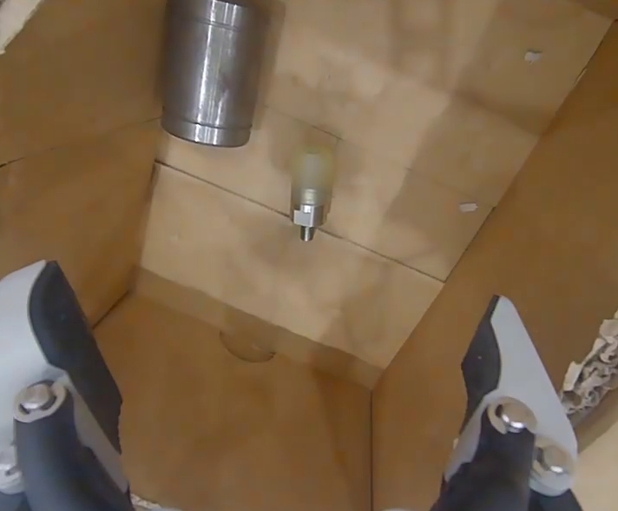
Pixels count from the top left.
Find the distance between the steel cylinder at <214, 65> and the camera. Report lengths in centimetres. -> 21.0 centimetres from the camera.
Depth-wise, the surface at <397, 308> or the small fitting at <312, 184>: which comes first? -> The nearer one is the small fitting at <312, 184>.
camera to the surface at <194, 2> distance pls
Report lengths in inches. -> 7.8 inches from the camera.
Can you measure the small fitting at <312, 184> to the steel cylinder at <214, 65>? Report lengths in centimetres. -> Roughly 8.8 centimetres.
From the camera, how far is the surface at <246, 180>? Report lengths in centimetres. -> Its depth is about 28.6 centimetres.
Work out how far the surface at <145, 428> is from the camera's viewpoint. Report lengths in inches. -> It's about 9.2 inches away.
